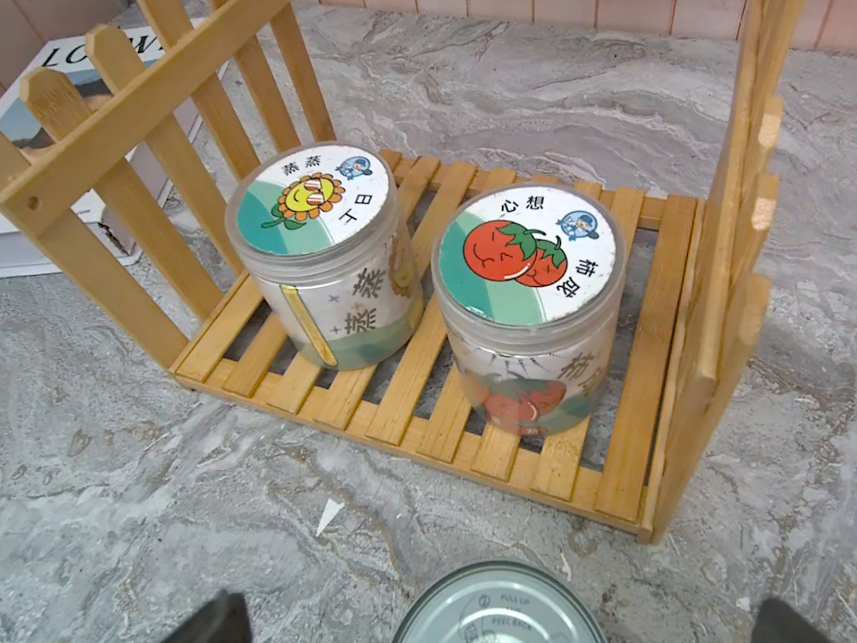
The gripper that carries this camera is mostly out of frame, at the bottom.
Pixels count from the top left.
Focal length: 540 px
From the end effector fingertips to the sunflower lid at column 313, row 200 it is 0.218 m.
